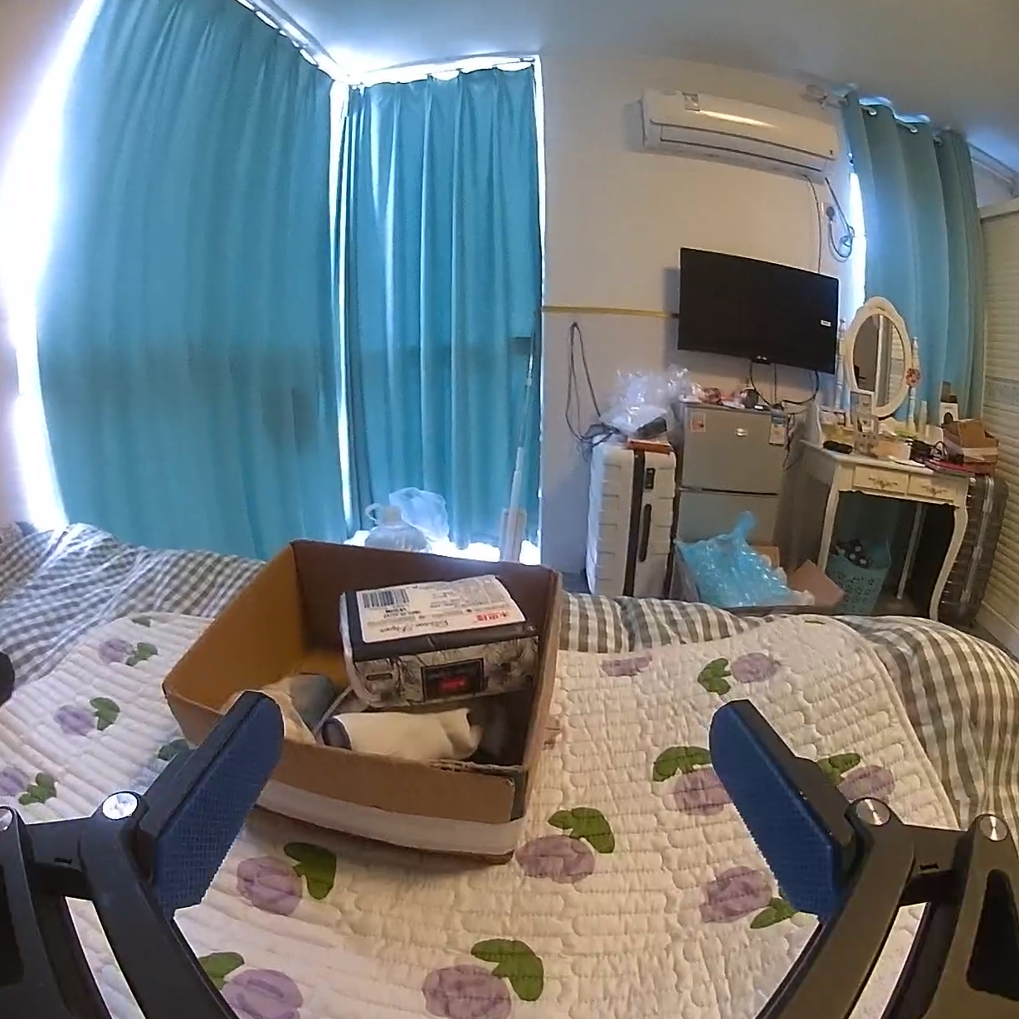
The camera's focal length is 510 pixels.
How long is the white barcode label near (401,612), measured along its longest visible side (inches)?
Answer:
3.8 inches
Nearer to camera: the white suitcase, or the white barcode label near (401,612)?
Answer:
the white barcode label
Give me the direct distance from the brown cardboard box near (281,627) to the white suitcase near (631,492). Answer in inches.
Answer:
58.6 inches
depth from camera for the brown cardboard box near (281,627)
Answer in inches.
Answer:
15.1 inches
